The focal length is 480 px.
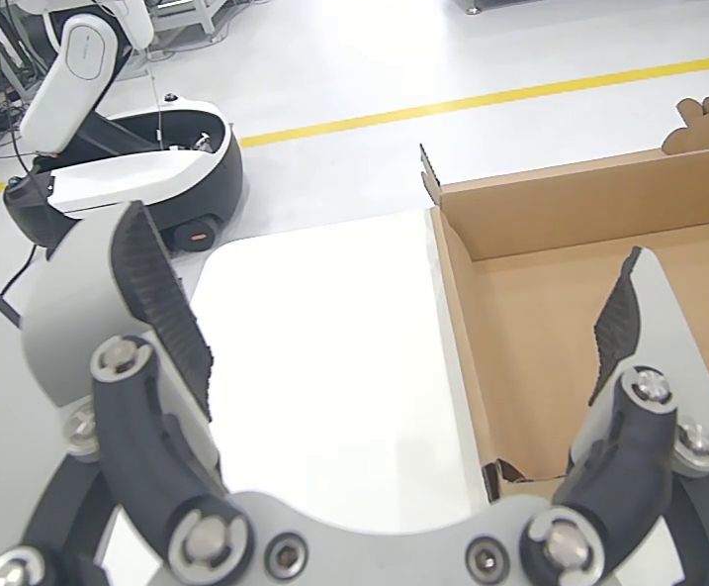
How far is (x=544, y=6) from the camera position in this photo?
243.3cm

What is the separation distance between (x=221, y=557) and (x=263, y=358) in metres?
0.340

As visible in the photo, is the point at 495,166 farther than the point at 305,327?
Yes

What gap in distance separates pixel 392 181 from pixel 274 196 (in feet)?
1.480

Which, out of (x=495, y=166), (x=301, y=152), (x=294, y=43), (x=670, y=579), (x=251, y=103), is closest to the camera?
(x=670, y=579)

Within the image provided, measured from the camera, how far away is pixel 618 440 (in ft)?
0.241

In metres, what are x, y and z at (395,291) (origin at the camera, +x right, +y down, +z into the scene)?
(0.036, -0.002, 0.422)

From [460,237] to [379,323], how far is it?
0.330 ft

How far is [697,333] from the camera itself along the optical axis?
1.036 ft

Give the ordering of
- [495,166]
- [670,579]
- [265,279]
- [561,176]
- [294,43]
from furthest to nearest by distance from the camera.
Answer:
[294,43], [495,166], [265,279], [561,176], [670,579]

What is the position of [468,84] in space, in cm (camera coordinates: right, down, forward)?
(52.0, -94.9, 204.0)

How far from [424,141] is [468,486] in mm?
1685

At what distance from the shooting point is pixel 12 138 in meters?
2.719

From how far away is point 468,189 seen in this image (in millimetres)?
386

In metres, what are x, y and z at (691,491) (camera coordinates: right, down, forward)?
(0.055, 0.032, 0.076)

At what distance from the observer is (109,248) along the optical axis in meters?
0.093

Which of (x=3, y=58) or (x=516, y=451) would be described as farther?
(x=3, y=58)

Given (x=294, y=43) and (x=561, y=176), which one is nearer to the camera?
(x=561, y=176)

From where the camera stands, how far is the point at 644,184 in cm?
36.7

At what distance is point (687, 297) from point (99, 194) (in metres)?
1.460

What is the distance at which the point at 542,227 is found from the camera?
39.1 centimetres

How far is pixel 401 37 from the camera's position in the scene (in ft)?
8.350

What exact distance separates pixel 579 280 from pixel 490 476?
202 mm
